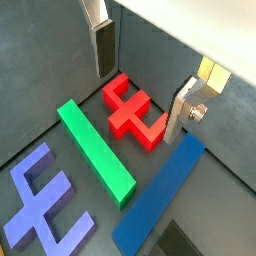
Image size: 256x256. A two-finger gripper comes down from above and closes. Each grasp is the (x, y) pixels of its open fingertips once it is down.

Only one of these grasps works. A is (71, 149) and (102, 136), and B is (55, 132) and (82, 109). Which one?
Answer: A

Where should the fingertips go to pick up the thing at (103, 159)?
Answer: [[76, 159], [110, 146]]

